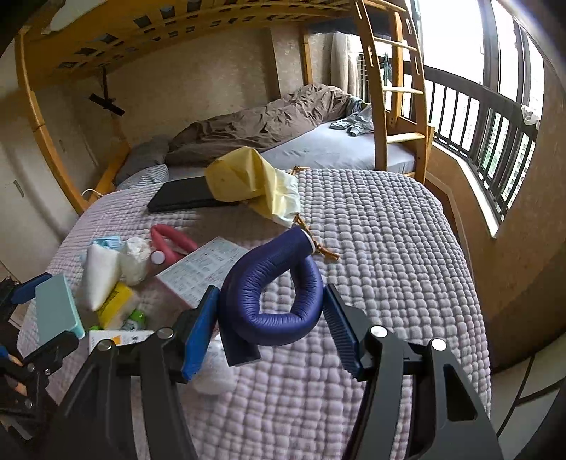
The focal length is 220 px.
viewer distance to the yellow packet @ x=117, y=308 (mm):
159
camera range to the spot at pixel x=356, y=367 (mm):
63
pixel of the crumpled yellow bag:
x=255, y=184
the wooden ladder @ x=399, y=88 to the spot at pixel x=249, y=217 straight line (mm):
1099
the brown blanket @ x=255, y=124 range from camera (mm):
1518
